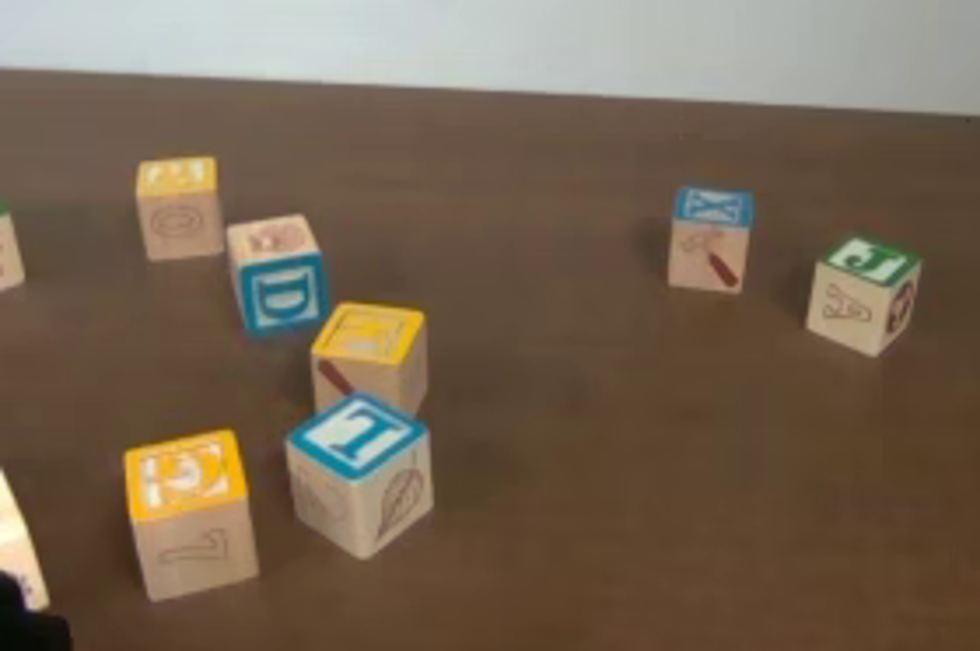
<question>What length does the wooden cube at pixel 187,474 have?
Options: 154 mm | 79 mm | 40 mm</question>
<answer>40 mm</answer>
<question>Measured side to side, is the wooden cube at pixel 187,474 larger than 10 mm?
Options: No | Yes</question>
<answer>Yes</answer>
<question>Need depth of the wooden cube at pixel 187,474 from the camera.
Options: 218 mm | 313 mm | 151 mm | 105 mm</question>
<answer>313 mm</answer>
